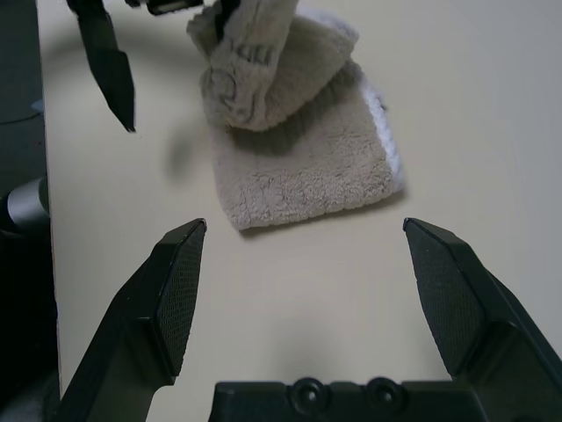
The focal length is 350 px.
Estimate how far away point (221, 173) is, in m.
0.231
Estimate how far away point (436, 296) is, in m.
0.100
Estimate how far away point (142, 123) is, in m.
0.295
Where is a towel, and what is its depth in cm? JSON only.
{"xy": [305, 149], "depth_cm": 23.3}
